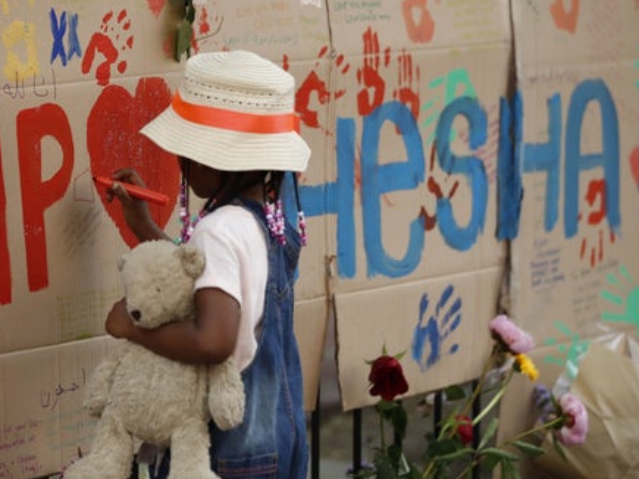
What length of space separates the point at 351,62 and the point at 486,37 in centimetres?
73

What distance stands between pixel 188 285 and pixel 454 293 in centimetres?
269

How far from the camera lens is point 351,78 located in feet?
28.2

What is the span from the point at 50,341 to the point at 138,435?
2.86 ft

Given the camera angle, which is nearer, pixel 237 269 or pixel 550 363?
pixel 237 269

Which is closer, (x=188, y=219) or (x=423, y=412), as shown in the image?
(x=188, y=219)

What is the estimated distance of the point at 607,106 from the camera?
9.82m

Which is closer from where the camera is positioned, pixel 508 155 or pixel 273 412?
pixel 273 412

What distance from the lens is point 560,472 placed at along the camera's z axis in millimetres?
9523

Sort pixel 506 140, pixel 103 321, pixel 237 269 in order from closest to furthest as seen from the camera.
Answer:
pixel 237 269 < pixel 103 321 < pixel 506 140

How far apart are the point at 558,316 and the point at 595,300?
0.71ft

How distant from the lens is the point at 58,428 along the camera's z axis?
7.68m

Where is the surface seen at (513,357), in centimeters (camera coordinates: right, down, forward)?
(52, 31, 907)

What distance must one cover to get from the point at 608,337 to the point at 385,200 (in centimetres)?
137

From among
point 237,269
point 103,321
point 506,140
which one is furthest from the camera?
point 506,140

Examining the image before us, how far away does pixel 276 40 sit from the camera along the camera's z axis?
325 inches

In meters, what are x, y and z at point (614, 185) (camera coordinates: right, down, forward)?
(0.86, -0.16, 9.91)

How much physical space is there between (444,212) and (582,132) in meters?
0.79

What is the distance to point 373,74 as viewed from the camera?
868 cm

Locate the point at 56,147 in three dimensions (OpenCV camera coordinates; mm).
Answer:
(-578, -202, 7467)

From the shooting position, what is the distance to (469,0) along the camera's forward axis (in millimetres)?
9126

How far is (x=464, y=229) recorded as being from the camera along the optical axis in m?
9.20

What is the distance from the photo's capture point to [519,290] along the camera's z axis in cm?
945
